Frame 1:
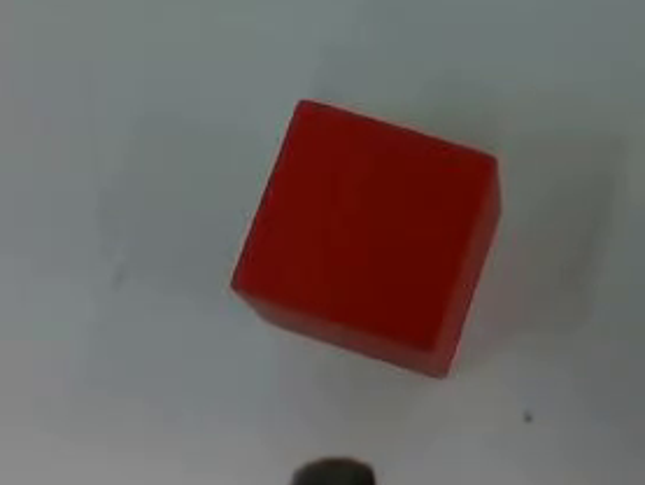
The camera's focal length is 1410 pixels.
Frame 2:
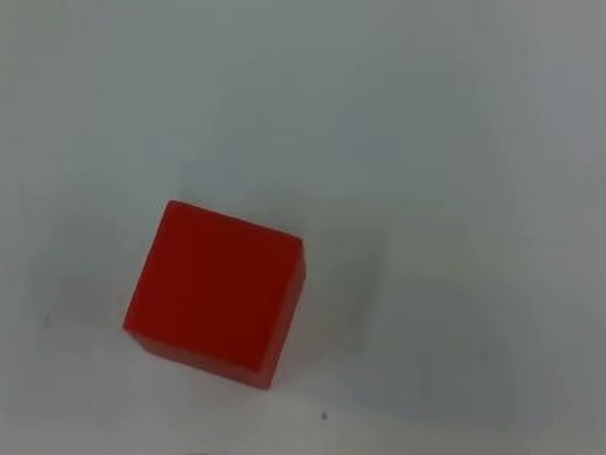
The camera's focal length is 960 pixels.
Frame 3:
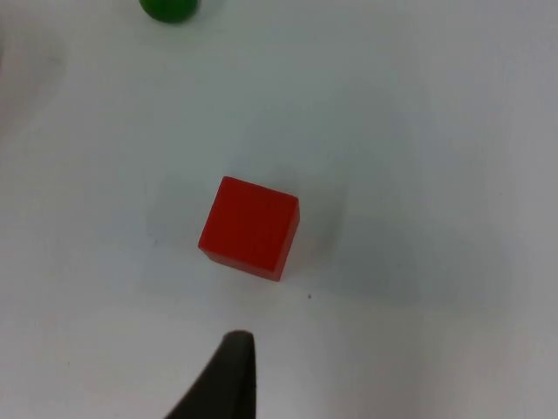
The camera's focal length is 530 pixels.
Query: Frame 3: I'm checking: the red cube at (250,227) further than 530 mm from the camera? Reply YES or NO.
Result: NO
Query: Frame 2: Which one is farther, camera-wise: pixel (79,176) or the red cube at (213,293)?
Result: Pixel (79,176)
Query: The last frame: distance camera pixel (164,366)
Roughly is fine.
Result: 350 mm
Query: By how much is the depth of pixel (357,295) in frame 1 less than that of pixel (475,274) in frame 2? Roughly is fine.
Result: 52 mm
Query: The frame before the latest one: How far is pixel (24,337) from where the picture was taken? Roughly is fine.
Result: 368 mm
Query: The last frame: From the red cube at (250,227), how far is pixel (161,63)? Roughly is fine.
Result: 171 mm
